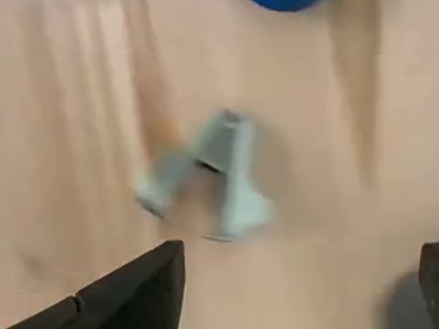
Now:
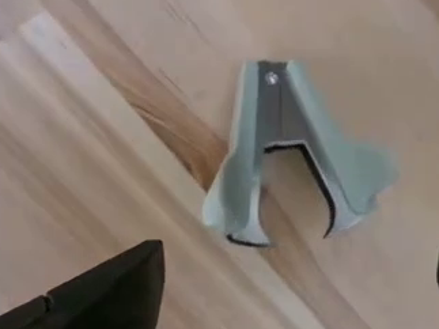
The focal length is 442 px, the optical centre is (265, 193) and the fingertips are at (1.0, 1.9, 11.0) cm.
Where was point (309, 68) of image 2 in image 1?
[259, 133]
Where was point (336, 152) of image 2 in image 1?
[239, 187]
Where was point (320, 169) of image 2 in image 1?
[225, 194]
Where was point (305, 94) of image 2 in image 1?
[243, 146]
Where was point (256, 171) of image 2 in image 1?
[184, 172]
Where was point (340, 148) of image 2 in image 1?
[243, 187]
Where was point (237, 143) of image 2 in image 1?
[184, 145]
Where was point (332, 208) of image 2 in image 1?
[218, 222]
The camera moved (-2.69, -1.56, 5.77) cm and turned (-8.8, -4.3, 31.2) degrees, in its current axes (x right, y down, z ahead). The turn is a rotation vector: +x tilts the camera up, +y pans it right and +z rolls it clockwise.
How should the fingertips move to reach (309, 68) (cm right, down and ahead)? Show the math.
Match in image 1: (259, 133)
Lens distortion: small
Corrected for the turn = (259, 133) rotated by (8.8, 4.3, -31.2) degrees = (241, 69)
Disparity in x = 241 - 309 = -68 px
Pixels from centre = 241 - 265 = -24 px
Depth = (focal length * move right - pixels from centre * move ahead) / disparity = (442 * (-2.69) - (-24) * 5.77) / (-68) = (-1188.98 - (-138.48)) / (-68) = -1050.5 / (-68) = 15.4 cm
Right of the camera = (x - centre x) * depth / focal length = (309 - 265) * 15.4 / 442 = 1.5 cm
Down from the camera = (y - centre y) * depth / focal length = (68 - 193) * 15.4 / 442 = -4.4 cm
Offset = (right, down, depth) - fingertips = (1.5, -4.4, 15.4) - (1.0, 1.9, 11.0) = (0.5, -6.3, 4.4) cm
Between the fingers? no
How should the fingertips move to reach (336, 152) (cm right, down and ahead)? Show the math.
Match in image 1: (239, 187)
Lens distortion: small
Corrected for the turn = (239, 187) rotated by (8.8, 4.3, -31.2) degrees = (253, 128)
Disparity in x = 253 - 336 = -83 px
Pixels from centre = 253 - 265 = -12 px
Depth = (focal length * move right - pixels from centre * move ahead) / disparity = (442 * (-2.69) - (-12) * 5.77) / (-83) = (-1188.98 - (-69.24)) / (-83) = -1119.74 / (-83) = 13.5 cm
Right of the camera = (x - centre x) * depth / focal length = (336 - 265) * 13.5 / 442 = 2.2 cm
Down from the camera = (y - centre y) * depth / focal length = (152 - 193) * 13.5 / 442 = -1.3 cm
Offset = (right, down, depth) - fingertips = (2.2, -1.3, 13.5) - (1.0, 1.9, 11.0) = (1.2, -3.2, 2.5) cm
Between the fingers? no
